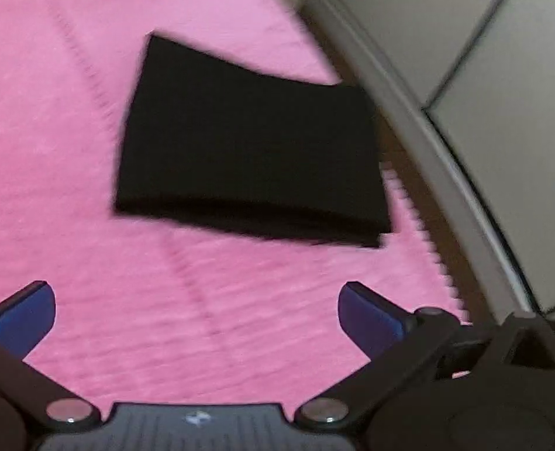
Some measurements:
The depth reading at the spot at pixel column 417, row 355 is 82 millimetres.
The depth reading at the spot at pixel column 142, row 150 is 456 millimetres.
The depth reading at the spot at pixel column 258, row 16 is 695 millimetres.
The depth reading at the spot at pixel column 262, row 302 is 444 millimetres.
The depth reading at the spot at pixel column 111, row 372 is 353 millimetres.
